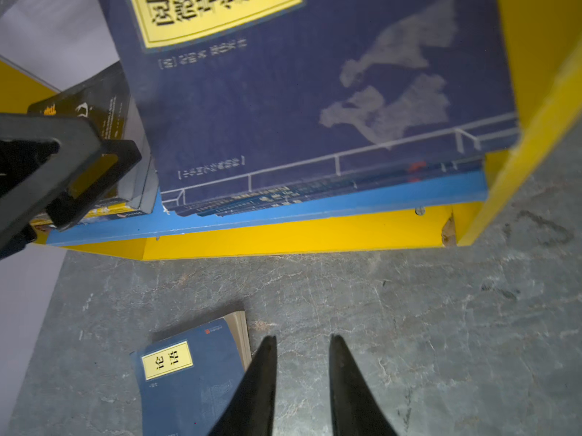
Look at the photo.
Operator: For this photo, is the point at [443, 305] or the point at [371, 261] closer to the camera?
Robot: The point at [443, 305].
Operator: How far off is the point at [49, 259] from whoever took this picture? Answer in centimeters.
Robot: 62.6 centimeters.
Operator: Is the point at [188, 185] further away from the camera than the point at [470, 172]?
Robot: Yes.
Operator: For my depth test, please say which of the point at [373, 50] and the point at [152, 392] is the farther object.
Robot: The point at [152, 392].
Operator: Based on this photo, what's the distance between the point at [188, 185] and the point at [49, 259]? Answer in centimeters.
Robot: 71.3 centimeters.
Operator: how far apart the point at [371, 261] and the point at [152, 392]
Answer in centimeters.
Robot: 34.3 centimeters.
